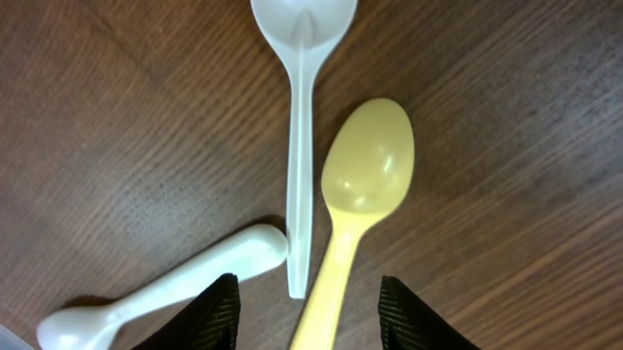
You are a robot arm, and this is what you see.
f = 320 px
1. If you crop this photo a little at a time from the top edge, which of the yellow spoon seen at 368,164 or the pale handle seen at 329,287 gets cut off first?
the yellow spoon
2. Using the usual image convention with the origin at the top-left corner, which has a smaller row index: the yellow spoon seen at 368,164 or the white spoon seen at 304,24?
the white spoon
